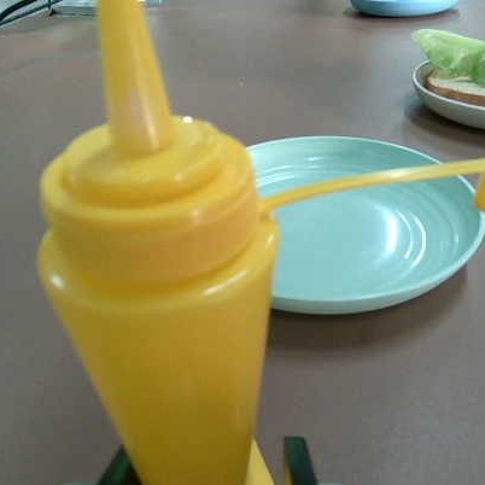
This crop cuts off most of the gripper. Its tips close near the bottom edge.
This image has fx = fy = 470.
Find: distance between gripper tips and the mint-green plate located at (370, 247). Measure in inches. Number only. 7.1
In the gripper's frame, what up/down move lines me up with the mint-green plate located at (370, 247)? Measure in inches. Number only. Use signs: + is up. 2.8
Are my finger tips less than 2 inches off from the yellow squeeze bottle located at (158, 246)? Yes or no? no
